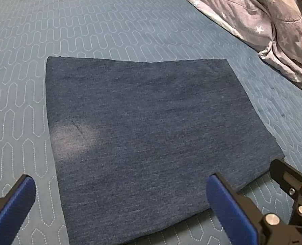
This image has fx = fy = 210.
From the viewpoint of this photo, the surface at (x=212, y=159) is 25.8 cm away.
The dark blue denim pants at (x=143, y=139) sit 25.9 cm from the camera.
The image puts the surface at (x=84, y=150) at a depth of 23.6 cm.
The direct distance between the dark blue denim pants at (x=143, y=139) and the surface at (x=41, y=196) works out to 14.6 cm.
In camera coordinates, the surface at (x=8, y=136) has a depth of 26.0 cm.
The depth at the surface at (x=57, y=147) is 23.3 cm.
